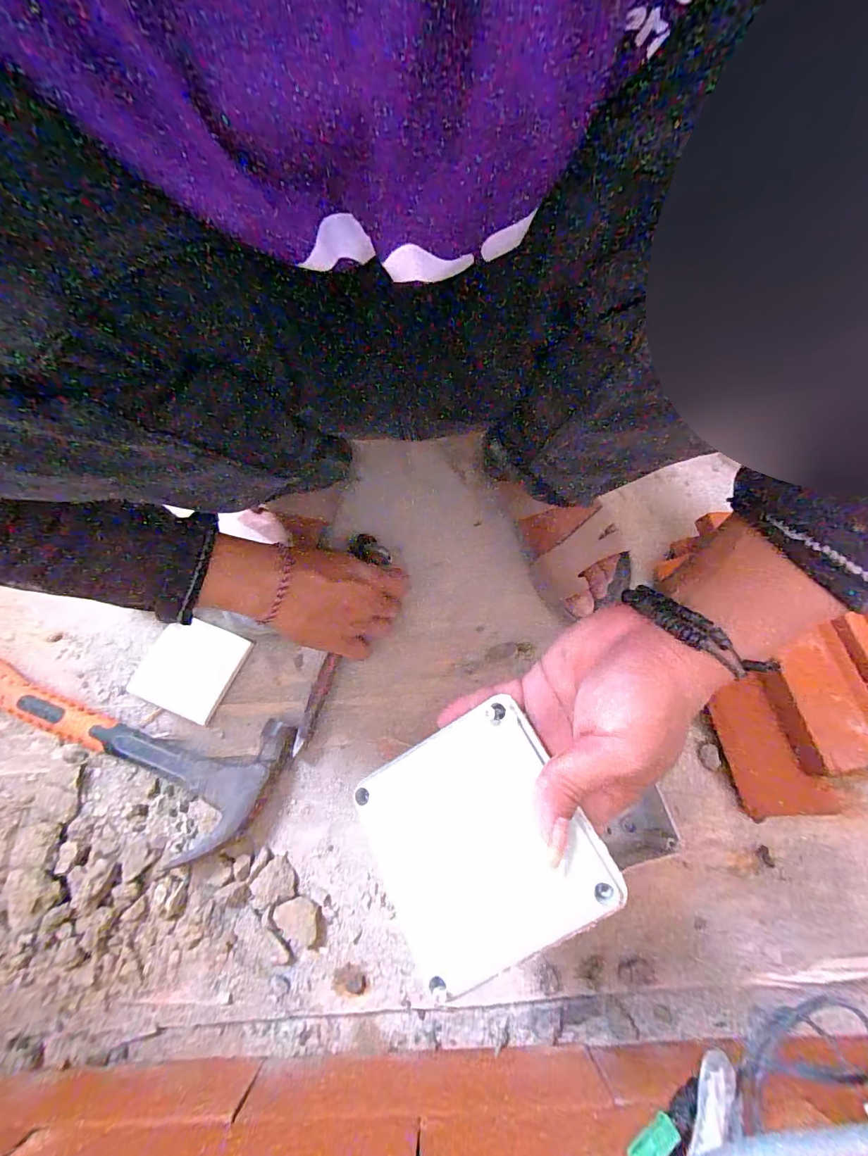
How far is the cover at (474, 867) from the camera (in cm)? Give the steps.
Endpoints: (420, 742), (540, 952)
Real size ≈ 12.0 cm
Apparent size = √((540 - 420)² + (952 - 742)²) = 242 px
Focal length ≈ 440 px
Distance from the camera = focal length · real size / apparent size = 440 · 12.0 / 242 = 21.8 cm
